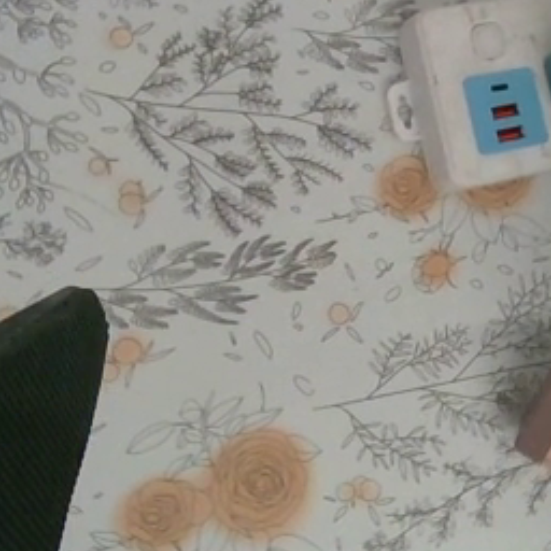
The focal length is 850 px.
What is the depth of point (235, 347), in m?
0.355
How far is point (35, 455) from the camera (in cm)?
11.9
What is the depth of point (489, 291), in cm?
38.6
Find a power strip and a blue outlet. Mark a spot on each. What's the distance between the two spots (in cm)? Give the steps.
Power strip: at (461, 50), depth ≈ 35.8 cm
Blue outlet: at (504, 104), depth ≈ 36.2 cm
Offset in the image plane ≈ 2.9 cm
Depth offset = 36.2 − 35.8 = 0.4 cm
Distance = √(offset in the image plane² + depth offset²) = √(2.9² + 0.4²) = 2.9 cm
